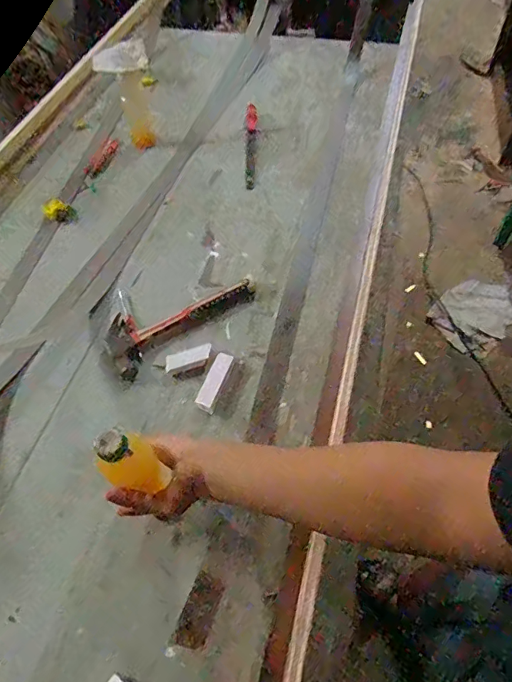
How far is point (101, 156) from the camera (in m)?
1.10
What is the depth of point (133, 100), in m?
1.01
